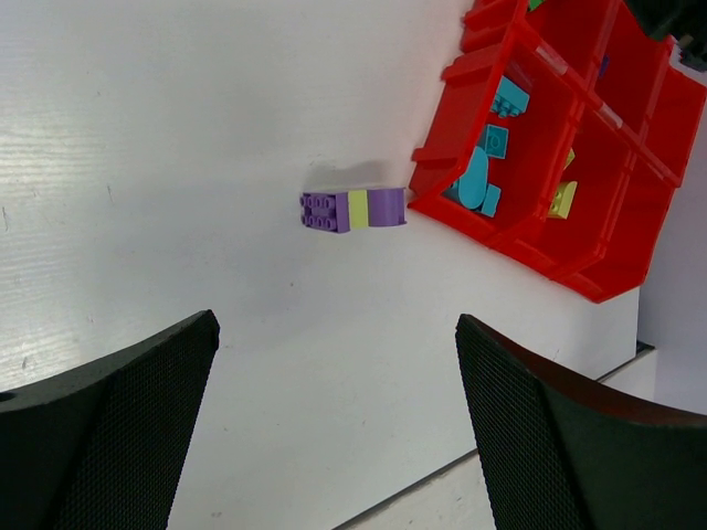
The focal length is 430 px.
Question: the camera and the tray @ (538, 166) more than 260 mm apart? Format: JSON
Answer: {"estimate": true}

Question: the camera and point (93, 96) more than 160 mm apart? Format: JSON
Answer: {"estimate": true}

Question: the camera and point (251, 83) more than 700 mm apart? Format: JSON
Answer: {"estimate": false}

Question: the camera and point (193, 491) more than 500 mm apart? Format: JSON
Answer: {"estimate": false}

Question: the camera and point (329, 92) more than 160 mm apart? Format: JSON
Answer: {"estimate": true}

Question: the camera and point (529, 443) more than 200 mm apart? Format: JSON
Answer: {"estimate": false}

